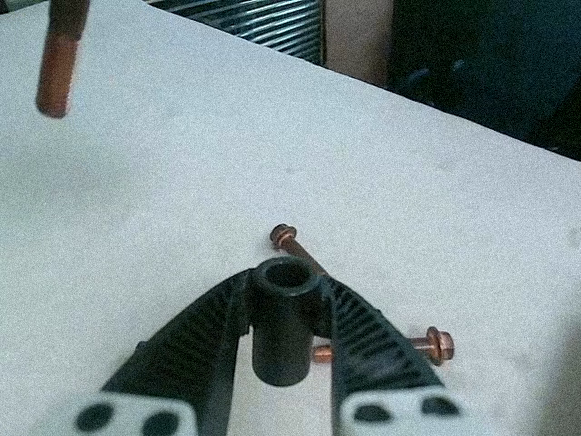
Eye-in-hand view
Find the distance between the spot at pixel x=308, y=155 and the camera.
0.341 meters

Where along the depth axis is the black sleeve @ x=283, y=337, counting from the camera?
0.123 meters

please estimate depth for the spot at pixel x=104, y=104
0.396 meters

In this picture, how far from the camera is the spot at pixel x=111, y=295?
0.230 meters

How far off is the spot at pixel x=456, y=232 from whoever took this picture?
0.280 meters

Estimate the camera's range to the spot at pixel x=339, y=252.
0.261 meters

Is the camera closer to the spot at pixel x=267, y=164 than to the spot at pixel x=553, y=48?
Yes

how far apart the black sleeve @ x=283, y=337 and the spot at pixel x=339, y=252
0.142 meters

